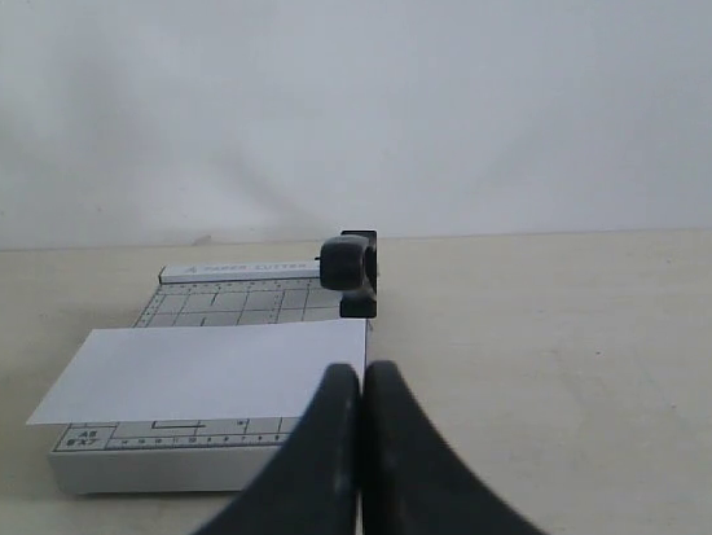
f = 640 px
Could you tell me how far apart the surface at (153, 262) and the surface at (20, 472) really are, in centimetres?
29.6 cm
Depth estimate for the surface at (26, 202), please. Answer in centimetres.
71.1 cm
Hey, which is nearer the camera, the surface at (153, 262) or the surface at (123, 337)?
The surface at (123, 337)
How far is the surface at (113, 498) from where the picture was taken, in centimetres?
40.1 cm
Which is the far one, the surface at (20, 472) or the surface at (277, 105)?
The surface at (277, 105)
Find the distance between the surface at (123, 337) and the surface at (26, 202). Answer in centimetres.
31.8 cm
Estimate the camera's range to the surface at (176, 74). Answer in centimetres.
62.9 cm
